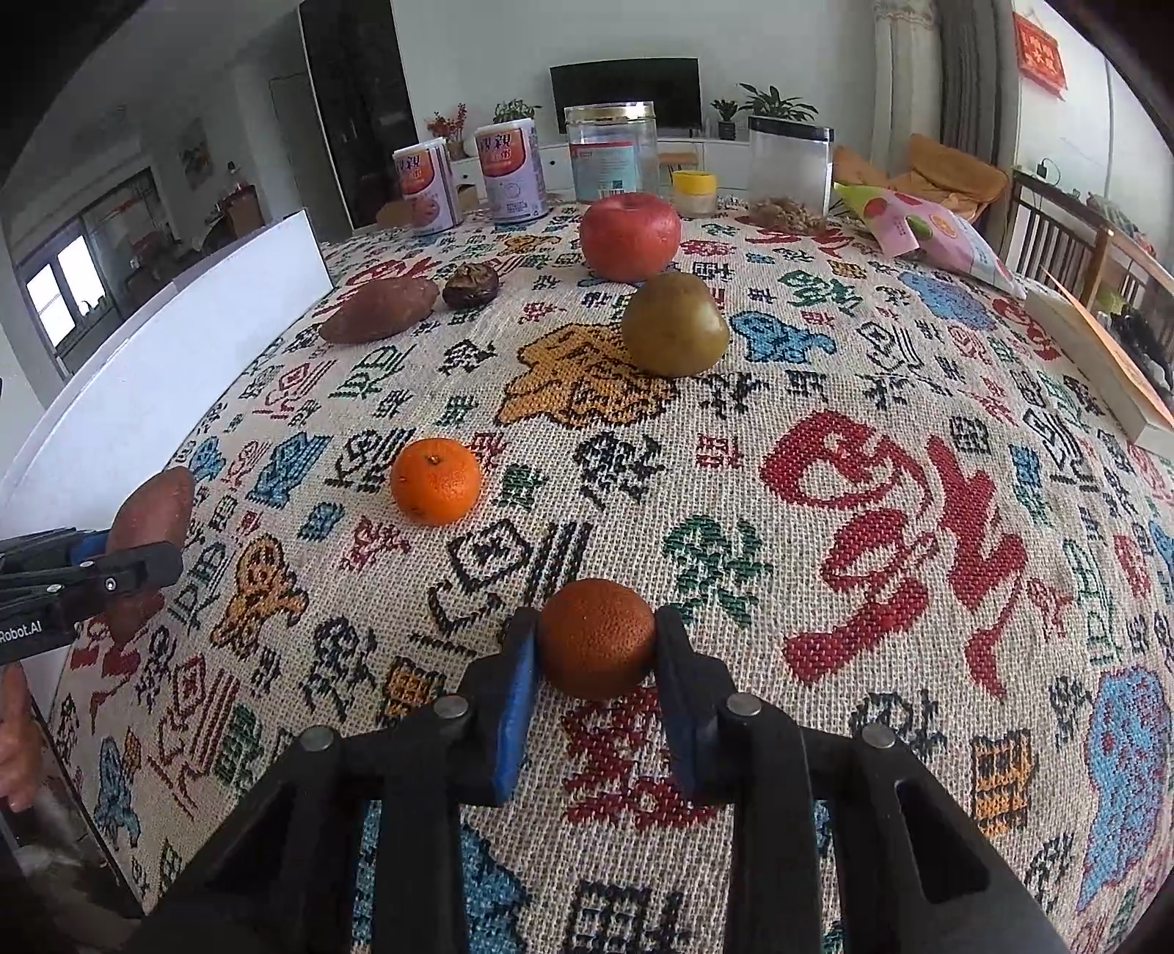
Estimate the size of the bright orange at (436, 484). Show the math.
Real span: about 3.1 cm
Endpoints: (436, 437), (436, 526)
Span in the image = 526 - 437 = 89 px
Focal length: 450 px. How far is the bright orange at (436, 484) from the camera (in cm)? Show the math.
Depth = focal length * real span / span in the image = 450 * 3.1 / 89 = 15.7 cm
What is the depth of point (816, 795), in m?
0.061
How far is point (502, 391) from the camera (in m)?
0.207
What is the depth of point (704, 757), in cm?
6.7
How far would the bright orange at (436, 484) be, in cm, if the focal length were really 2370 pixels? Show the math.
Depth = focal length * real span / span in the image = 2370 * 3.1 / 89 = 82.6 cm
